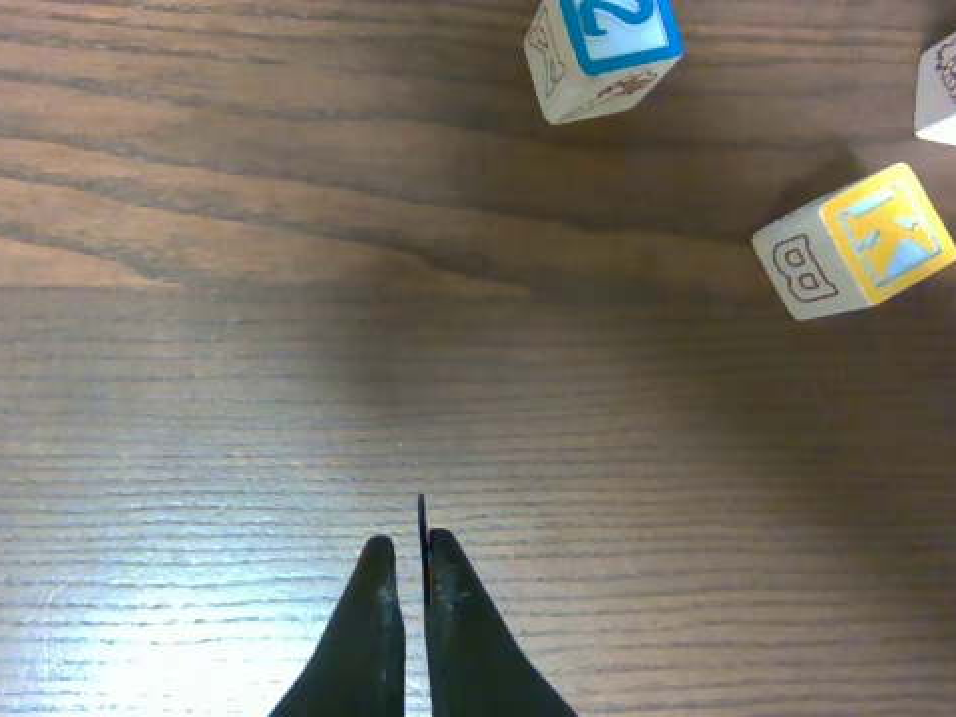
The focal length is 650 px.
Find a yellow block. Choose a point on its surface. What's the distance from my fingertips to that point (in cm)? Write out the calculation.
Where the fingertips would meet: at (394, 592), depth ≈ 9.5 cm
Yellow block: at (887, 228), depth ≈ 16.9 cm
Forward = object depth − fingertip depth = 16.9 − 9.5 = 7.4 cm
Right of the fingertips ≈ 13.0 cm
Down from the fingertips ≈ -6.9 cm
Straight-line distance = √(forward² + right² + down²) = √(7.4² + 13.0² + (-6.9)²) = 16.5 cm
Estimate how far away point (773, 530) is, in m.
0.192
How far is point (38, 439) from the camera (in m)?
0.178
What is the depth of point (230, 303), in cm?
18.5
